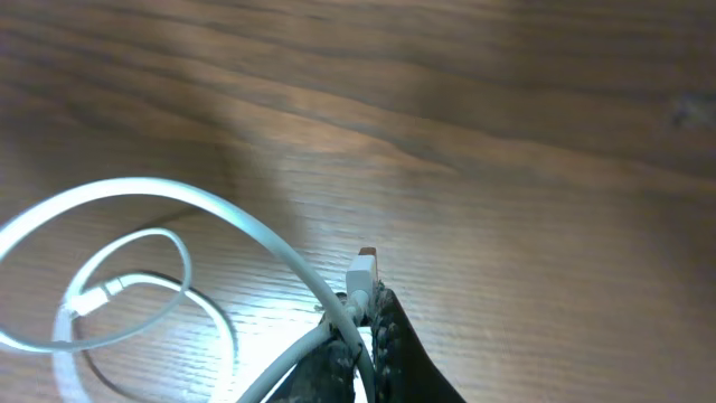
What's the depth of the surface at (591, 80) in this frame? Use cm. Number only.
17.7
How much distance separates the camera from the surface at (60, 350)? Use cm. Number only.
20.2
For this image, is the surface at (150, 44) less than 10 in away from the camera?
Yes
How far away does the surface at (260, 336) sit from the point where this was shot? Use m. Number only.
0.194
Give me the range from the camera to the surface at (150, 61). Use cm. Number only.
19.0
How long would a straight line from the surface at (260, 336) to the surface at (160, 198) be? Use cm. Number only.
9.1
